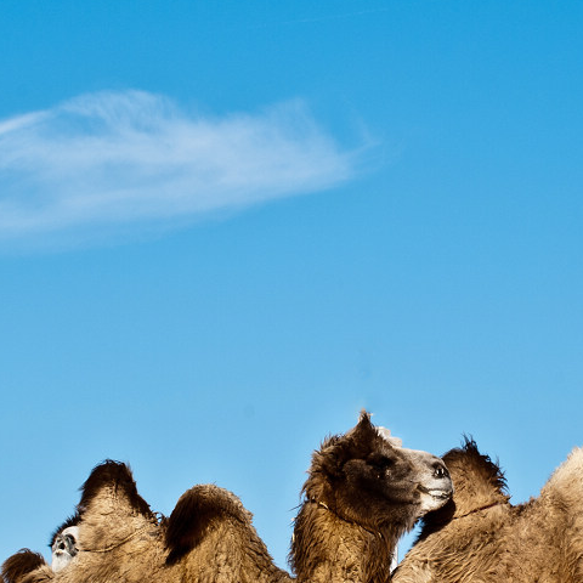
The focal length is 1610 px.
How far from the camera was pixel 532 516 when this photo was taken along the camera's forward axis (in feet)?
38.8

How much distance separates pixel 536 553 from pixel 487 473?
1.21 meters

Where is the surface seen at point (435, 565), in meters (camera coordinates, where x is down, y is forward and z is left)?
(2.06, 12.01, -1.08)

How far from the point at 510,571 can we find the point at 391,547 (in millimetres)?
1336

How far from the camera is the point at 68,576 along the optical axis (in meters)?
11.3

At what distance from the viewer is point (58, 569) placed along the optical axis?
453 inches

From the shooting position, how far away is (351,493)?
424 inches

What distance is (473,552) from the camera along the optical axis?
11.9 m

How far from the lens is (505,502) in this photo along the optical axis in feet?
40.8

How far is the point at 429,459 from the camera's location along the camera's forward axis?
35.3 feet

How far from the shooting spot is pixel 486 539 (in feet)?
39.3

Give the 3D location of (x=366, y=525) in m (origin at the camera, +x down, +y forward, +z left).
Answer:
(1.56, 10.68, -0.50)

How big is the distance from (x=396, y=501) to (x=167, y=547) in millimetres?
1604

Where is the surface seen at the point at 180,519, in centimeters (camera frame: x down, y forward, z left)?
(153, 1074, 75)

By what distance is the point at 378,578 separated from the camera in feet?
34.5

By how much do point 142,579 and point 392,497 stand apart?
1798 mm
